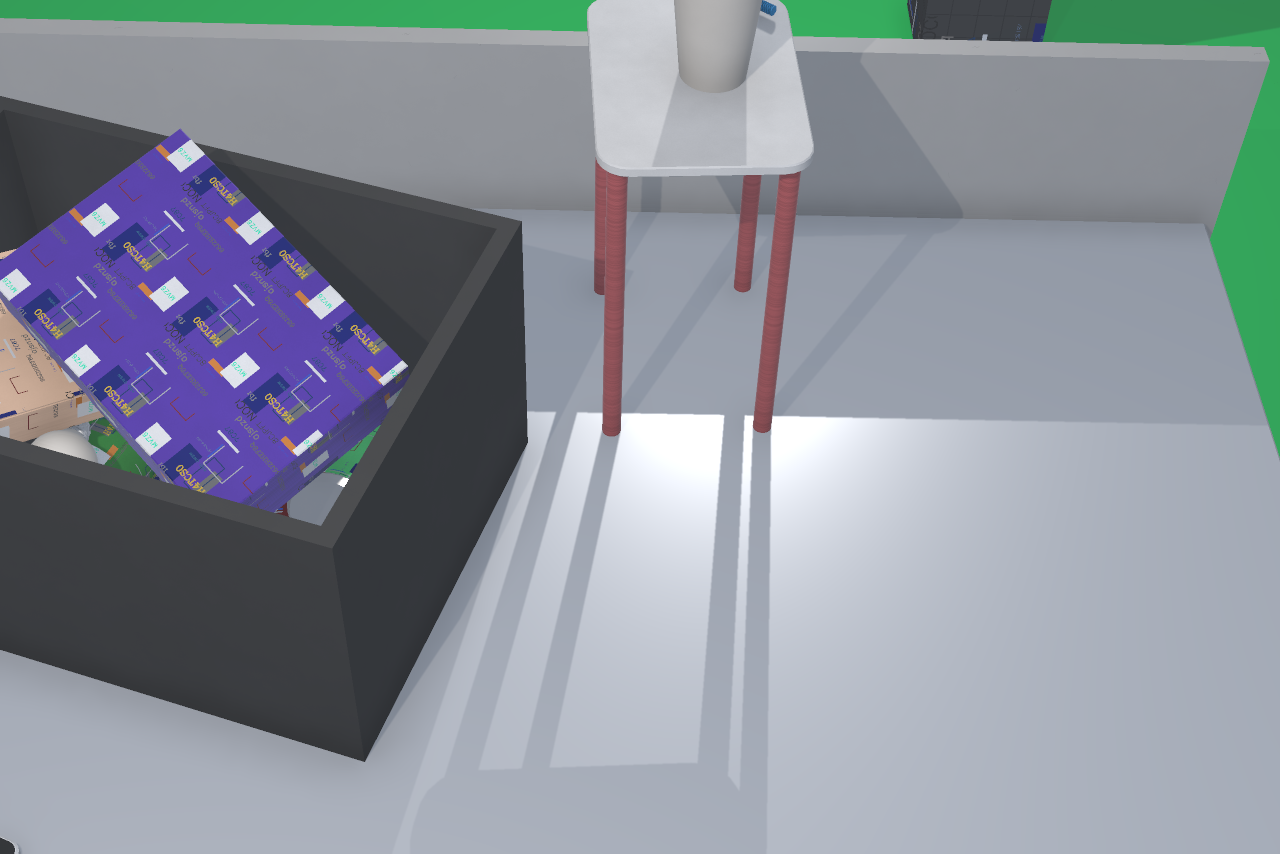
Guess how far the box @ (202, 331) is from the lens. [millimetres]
1130 millimeters
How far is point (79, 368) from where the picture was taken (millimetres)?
1117 millimeters
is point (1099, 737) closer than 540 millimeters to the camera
No
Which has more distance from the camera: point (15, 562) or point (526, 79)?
Point (526, 79)
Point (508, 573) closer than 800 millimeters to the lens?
No
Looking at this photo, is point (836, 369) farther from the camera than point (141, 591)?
Yes
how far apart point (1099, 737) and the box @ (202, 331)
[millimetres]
642 millimeters
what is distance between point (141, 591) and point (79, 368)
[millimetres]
142 millimeters
